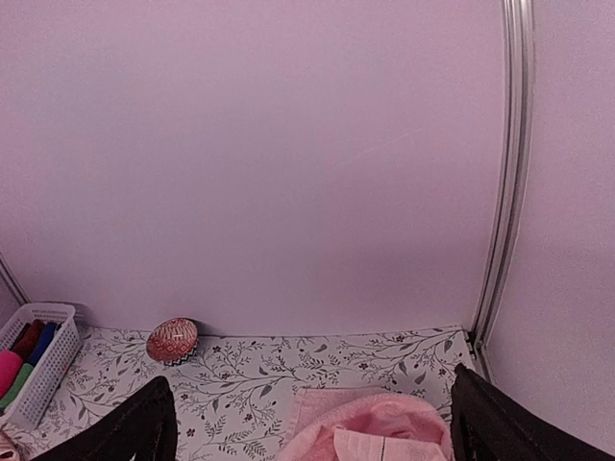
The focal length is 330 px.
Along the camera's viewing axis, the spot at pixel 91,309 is 68 centimeters out.
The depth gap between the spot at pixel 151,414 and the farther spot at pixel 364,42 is 28 centimeters.
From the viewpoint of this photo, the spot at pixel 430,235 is 49 centimeters away.
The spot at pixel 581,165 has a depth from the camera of 26 centimeters.
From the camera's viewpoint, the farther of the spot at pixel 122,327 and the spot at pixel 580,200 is the spot at pixel 122,327.
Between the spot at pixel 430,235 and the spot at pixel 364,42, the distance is 30 centimeters.
